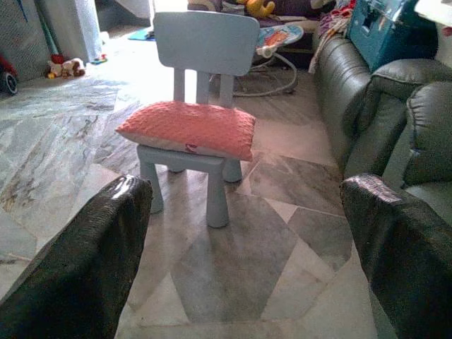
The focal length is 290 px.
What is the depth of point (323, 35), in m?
1.569
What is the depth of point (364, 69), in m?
1.090
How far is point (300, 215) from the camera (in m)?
1.098
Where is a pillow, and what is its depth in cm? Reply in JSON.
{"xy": [207, 130], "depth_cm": 88.9}
